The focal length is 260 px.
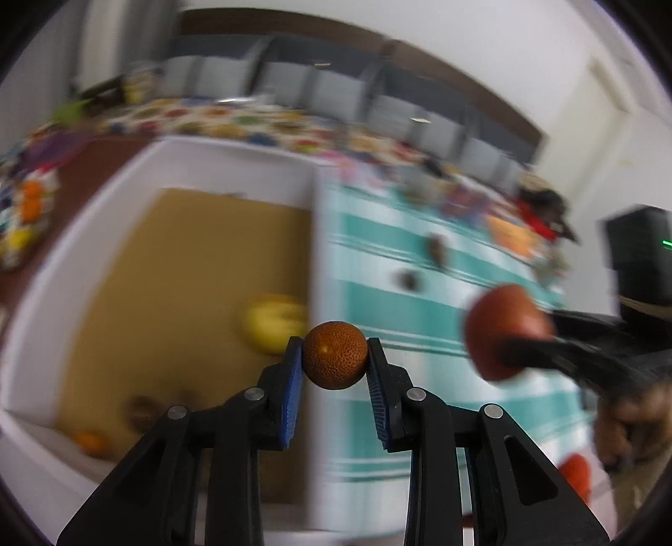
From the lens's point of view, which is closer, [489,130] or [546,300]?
[546,300]

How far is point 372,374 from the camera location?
0.102m

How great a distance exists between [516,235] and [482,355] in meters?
0.795

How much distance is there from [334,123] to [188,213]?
1012 millimetres

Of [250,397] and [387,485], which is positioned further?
[387,485]

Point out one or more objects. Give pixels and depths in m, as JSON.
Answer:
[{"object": "brown floor", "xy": [181, 303], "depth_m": 0.280}, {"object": "small orange fruit", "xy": [335, 355], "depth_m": 0.109}, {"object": "apple", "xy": [504, 330], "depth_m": 0.118}, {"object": "yellow fruit", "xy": [273, 324], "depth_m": 0.254}]

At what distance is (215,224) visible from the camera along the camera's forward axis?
377 mm

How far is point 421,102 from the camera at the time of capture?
1.077 metres

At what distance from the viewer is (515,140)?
118.2 cm

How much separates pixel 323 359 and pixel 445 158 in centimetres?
154.1

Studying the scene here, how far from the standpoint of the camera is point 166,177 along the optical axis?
0.384m

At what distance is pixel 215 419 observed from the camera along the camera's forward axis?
6.9 cm

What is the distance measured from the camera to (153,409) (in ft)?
0.600

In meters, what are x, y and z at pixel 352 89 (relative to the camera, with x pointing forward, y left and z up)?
(1.044, -0.096, 0.944)

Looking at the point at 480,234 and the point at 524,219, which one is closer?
the point at 480,234

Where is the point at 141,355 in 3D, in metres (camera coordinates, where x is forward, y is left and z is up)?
(0.223, 0.214, -0.087)

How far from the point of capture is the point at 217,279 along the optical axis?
0.319m

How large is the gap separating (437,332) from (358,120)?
120.1 cm
